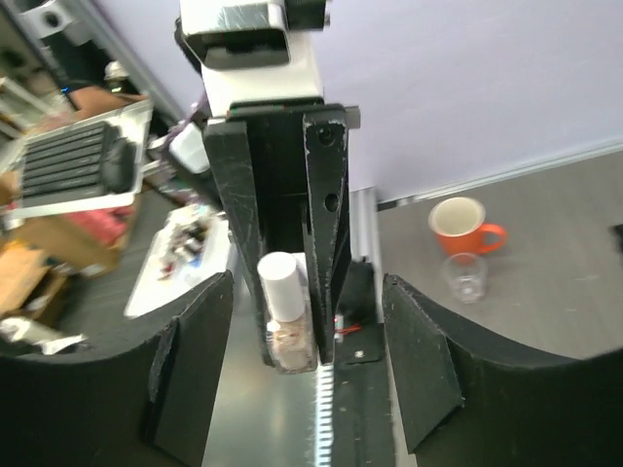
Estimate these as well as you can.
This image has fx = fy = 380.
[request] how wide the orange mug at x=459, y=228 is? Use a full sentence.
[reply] The width of the orange mug at x=459, y=228 is 8.1 cm.
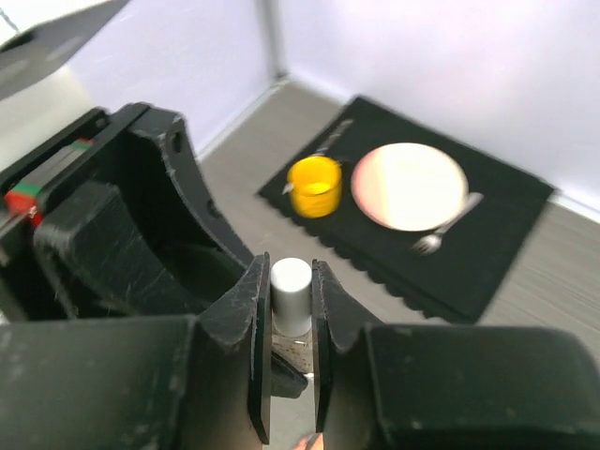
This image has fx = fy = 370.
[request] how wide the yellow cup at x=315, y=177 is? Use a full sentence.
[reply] The width of the yellow cup at x=315, y=177 is 9.0 cm.
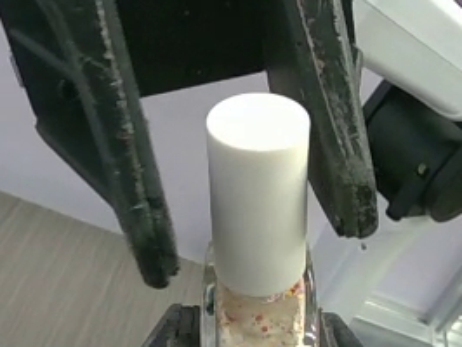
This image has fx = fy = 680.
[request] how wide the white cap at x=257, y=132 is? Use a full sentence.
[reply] The width of the white cap at x=257, y=132 is 1.4 cm.
